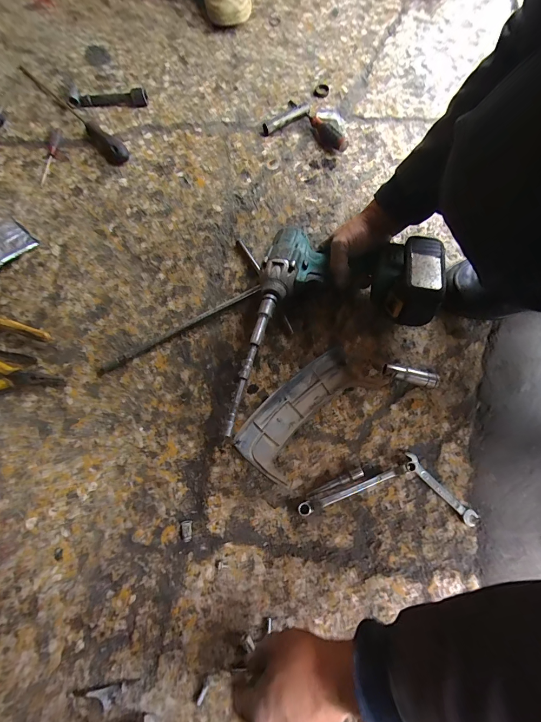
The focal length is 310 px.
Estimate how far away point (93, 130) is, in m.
0.574
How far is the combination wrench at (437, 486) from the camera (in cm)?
42.0
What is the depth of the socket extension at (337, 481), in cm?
42.0
